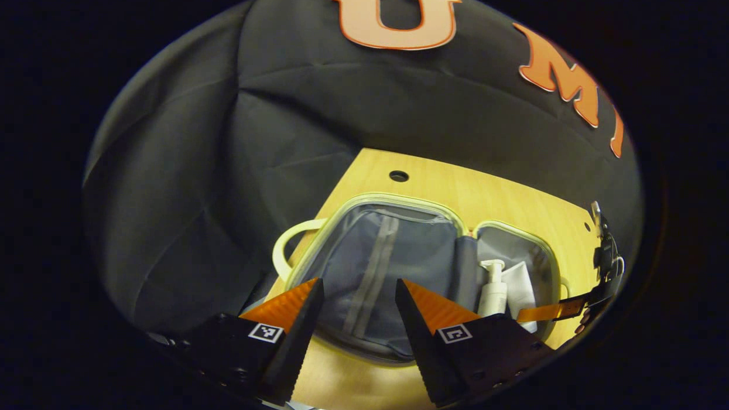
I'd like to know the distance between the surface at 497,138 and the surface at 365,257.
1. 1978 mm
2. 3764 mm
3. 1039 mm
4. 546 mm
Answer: 4
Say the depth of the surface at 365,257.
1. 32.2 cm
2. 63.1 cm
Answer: 1
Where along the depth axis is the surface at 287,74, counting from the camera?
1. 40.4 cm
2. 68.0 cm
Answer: 1
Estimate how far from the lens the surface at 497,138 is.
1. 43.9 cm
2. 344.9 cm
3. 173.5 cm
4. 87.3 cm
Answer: 1
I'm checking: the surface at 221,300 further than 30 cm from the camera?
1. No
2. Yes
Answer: 2
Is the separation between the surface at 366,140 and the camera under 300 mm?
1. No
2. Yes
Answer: 1
